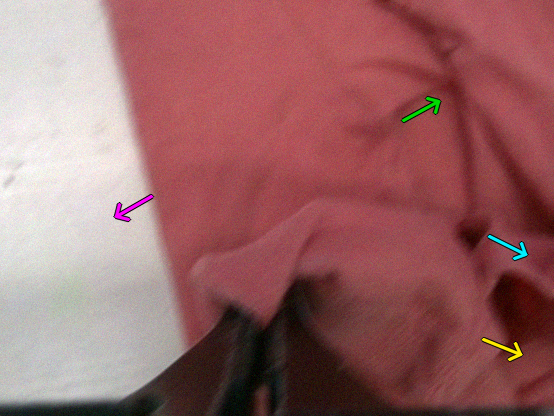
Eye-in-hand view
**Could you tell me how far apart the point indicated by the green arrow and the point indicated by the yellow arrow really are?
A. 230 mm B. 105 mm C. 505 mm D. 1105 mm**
B. 105 mm

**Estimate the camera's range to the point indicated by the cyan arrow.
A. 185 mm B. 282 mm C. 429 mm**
A. 185 mm

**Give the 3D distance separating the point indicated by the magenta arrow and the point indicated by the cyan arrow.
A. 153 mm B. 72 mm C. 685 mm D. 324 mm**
A. 153 mm

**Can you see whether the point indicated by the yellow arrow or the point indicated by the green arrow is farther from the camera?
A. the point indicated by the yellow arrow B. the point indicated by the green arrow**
B. the point indicated by the green arrow

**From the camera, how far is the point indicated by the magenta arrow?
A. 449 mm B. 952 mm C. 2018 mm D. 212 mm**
D. 212 mm

